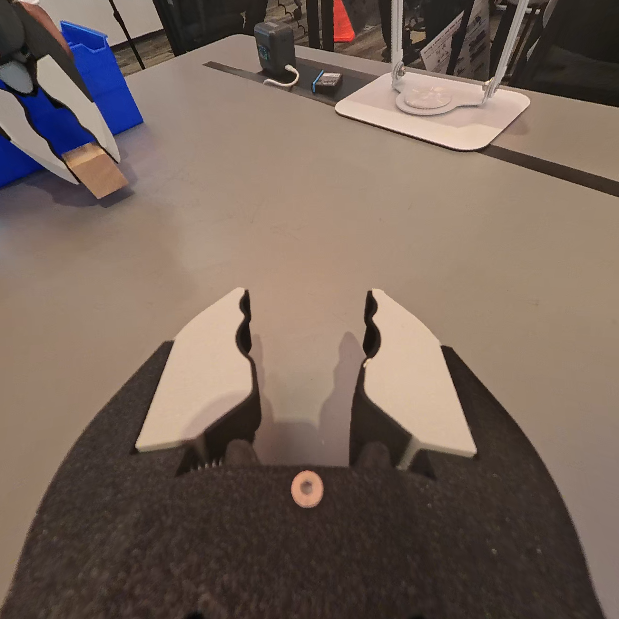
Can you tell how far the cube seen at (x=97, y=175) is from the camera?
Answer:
Its depth is about 29.2 cm.
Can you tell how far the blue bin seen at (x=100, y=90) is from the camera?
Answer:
Its depth is about 38.1 cm.
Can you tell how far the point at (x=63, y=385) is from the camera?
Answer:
Its depth is about 20.0 cm.
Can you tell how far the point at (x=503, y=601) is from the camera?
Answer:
Its depth is about 3.8 cm.
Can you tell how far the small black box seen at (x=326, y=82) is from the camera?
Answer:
Its depth is about 42.3 cm.
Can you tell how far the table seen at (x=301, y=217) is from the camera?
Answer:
Its depth is about 27.5 cm.
